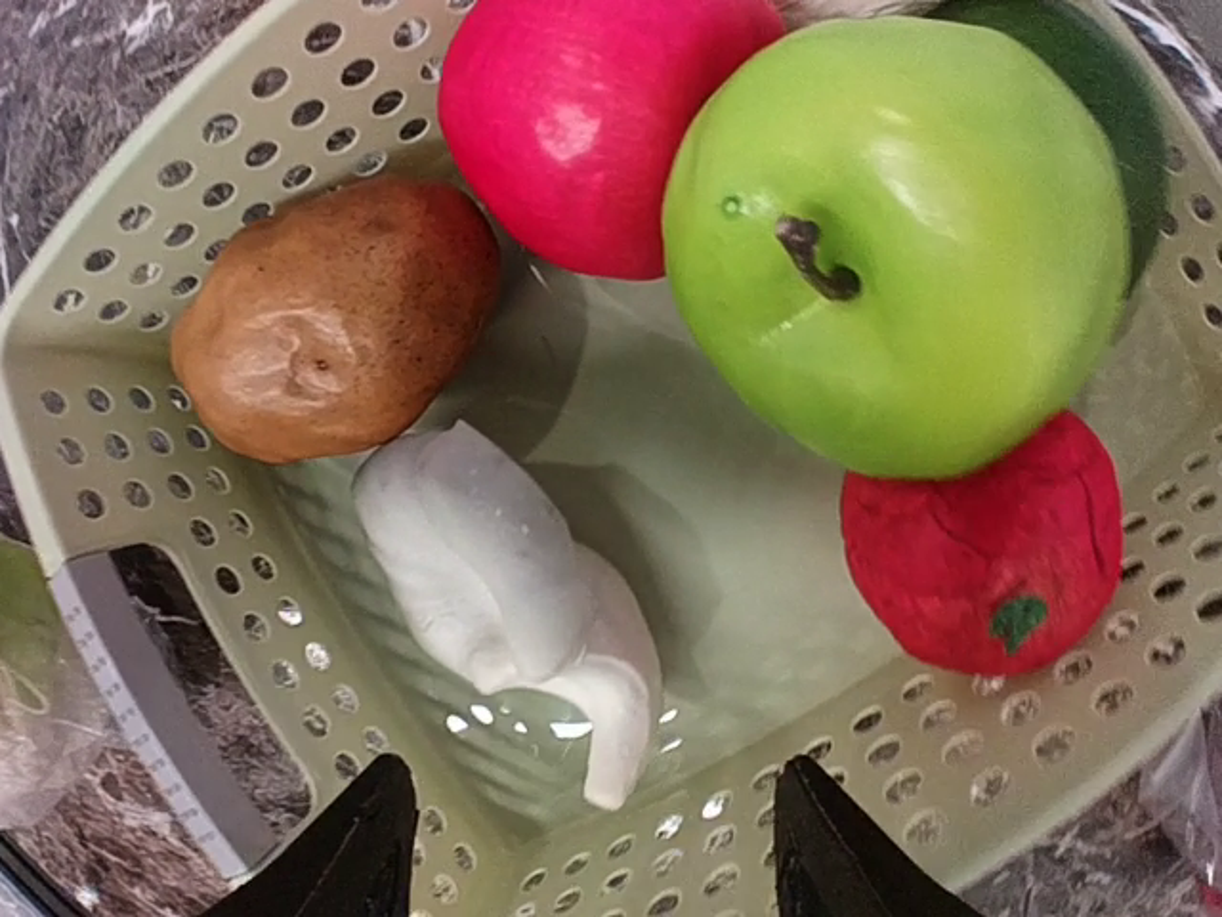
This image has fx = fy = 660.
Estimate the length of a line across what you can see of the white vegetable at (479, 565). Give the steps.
Physical span ≈ 9.3 cm
Edge pixels: (377, 453), (648, 749)
Apparent span = √((648 - 377)² + (749 - 453)²) = 401 px
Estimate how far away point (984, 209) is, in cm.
6.5
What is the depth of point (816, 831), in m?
0.074
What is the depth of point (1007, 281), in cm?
6.6
